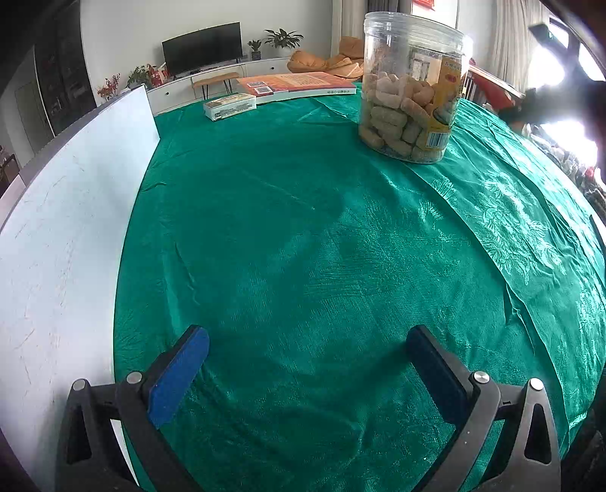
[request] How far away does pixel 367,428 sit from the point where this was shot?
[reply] 84 millimetres.
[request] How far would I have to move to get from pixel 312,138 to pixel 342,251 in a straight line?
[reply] 162 millimetres.
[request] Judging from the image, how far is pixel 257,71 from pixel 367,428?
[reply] 2780 millimetres.
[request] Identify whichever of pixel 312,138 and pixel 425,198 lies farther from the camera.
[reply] Pixel 312,138.
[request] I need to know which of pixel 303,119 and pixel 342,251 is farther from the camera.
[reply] Pixel 303,119.
